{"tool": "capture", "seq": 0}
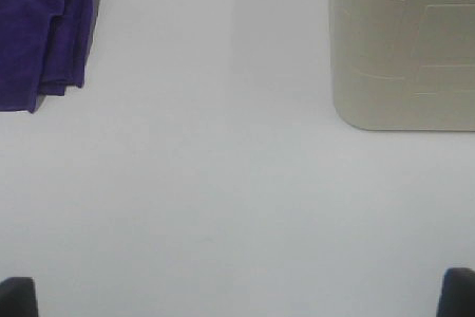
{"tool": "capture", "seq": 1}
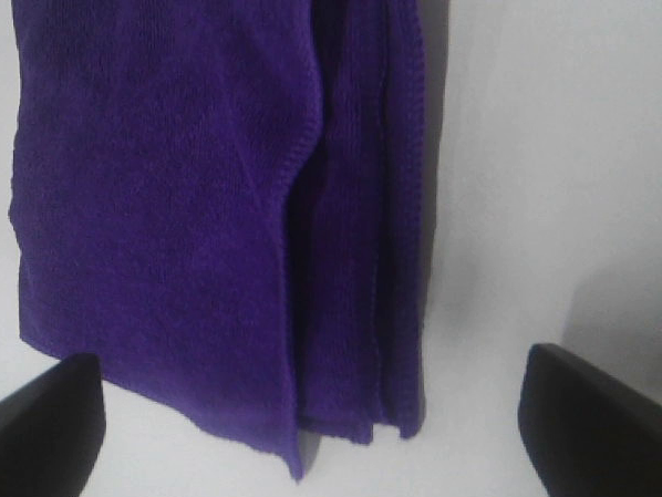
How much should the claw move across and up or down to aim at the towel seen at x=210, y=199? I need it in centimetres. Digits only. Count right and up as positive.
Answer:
[-3.0, +2.3]
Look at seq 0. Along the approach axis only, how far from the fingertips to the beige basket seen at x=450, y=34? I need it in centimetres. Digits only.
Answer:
23.5
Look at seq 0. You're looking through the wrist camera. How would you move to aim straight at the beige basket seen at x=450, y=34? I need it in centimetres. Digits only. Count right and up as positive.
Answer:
[+13.9, +3.5]
